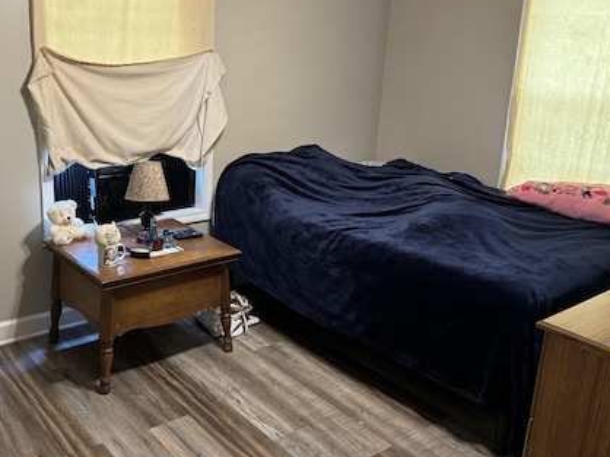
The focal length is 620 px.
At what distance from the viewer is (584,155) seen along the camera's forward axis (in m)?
3.36

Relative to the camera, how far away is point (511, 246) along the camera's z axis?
8.70 ft

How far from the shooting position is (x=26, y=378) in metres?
2.58

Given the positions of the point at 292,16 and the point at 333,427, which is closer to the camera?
the point at 333,427

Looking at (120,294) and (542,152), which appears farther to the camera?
(542,152)

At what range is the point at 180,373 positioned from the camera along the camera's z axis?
273 centimetres

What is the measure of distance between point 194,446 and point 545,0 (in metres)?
2.82

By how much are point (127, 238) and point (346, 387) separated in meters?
1.22

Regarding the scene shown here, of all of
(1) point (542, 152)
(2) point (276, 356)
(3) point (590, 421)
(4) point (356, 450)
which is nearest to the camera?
(3) point (590, 421)

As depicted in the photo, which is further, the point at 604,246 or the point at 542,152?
the point at 542,152

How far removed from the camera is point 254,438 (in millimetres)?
2321

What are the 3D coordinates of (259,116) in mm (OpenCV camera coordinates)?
(-266, -643, 3544)

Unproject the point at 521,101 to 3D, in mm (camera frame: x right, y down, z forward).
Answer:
(1190, -703, 3542)

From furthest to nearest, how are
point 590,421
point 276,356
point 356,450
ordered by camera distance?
point 276,356 > point 356,450 > point 590,421

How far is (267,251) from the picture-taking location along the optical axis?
3.08 m

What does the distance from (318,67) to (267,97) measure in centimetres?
41

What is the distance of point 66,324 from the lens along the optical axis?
3.05 metres

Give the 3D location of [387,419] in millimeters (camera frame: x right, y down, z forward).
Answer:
(322, 755, 2514)

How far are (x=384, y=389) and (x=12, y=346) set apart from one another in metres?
1.72

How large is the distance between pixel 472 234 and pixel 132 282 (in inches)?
56.5

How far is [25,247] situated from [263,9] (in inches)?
69.5

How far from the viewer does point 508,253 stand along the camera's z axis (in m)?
2.56

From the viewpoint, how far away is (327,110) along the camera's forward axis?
3893 millimetres
